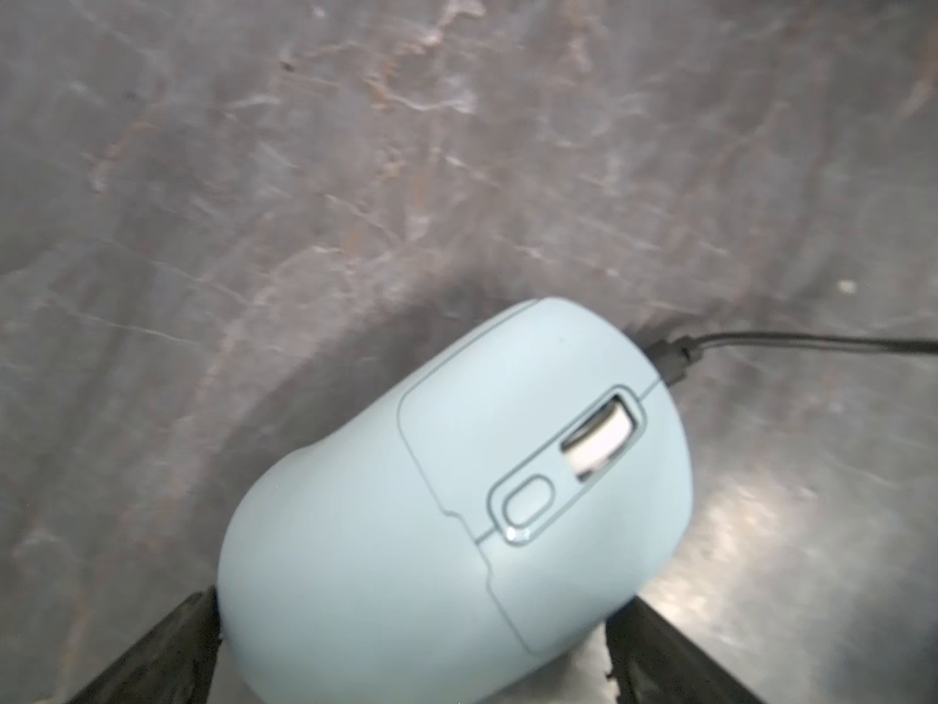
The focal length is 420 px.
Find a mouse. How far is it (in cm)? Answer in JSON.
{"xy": [435, 547], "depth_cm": 7.2}
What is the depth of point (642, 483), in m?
0.078
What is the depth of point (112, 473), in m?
0.110
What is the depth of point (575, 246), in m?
0.108
